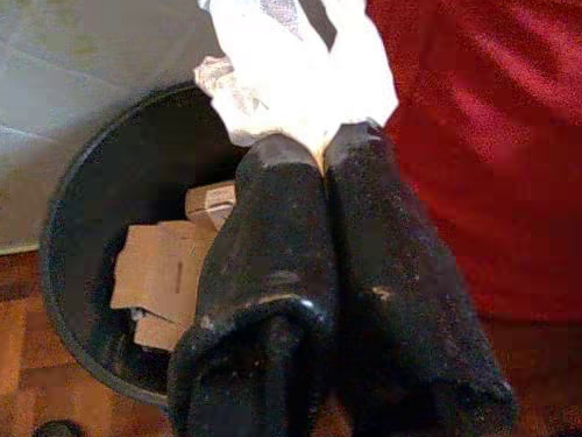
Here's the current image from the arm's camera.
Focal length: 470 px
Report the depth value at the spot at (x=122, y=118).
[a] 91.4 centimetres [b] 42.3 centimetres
[b] 42.3 centimetres
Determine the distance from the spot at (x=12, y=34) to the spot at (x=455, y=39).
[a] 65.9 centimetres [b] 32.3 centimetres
[b] 32.3 centimetres
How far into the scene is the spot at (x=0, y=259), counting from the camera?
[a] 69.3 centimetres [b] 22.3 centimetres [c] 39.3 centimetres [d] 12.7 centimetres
[a] 69.3 centimetres
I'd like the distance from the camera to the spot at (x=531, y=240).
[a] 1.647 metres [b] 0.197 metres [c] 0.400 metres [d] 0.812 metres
[c] 0.400 metres
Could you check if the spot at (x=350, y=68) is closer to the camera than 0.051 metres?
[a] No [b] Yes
[a] No
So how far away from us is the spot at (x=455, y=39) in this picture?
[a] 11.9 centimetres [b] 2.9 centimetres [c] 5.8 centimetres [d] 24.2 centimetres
[d] 24.2 centimetres
